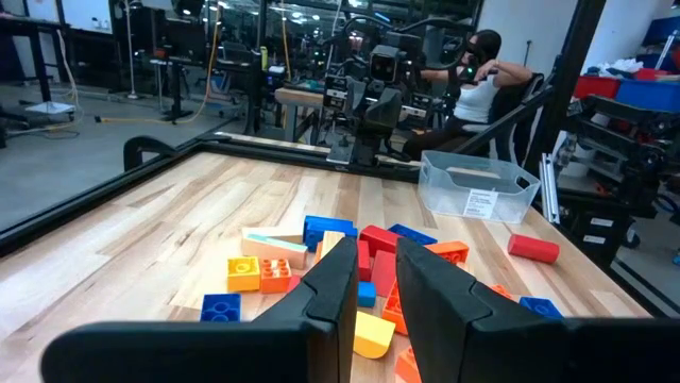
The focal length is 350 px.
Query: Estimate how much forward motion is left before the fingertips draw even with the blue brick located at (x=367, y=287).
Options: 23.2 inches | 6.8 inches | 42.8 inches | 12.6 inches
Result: 6.8 inches
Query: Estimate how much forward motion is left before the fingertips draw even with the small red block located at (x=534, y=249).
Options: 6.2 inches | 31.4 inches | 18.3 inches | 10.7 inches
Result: 10.7 inches
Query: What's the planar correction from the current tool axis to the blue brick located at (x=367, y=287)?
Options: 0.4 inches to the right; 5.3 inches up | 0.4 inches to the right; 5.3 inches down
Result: 0.4 inches to the right; 5.3 inches down
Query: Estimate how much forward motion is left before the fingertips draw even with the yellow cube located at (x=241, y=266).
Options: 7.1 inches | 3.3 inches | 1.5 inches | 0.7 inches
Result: 7.1 inches
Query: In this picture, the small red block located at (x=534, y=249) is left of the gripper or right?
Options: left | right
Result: right
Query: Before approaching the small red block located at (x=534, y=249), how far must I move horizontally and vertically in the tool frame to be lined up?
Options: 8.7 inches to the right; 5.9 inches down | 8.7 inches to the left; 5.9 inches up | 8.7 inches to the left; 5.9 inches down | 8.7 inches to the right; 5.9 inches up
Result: 8.7 inches to the right; 5.9 inches down
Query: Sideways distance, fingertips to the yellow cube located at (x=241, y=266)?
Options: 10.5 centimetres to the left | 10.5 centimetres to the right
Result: 10.5 centimetres to the left
